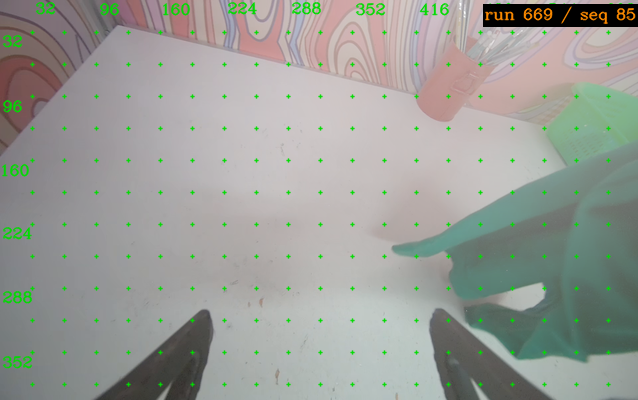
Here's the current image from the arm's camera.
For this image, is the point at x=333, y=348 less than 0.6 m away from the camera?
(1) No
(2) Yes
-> 2
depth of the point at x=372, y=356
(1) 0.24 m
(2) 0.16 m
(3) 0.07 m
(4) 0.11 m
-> 1
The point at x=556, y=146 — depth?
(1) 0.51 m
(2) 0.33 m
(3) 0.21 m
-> 1
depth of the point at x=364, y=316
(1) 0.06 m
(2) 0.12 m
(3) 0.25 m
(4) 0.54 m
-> 3
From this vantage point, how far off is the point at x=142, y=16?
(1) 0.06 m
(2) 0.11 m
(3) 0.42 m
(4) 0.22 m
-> 3
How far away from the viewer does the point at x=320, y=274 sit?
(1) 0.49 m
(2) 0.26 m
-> 2
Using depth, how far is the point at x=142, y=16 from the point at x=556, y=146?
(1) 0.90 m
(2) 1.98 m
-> 1
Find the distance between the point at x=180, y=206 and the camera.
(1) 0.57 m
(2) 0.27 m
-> 2
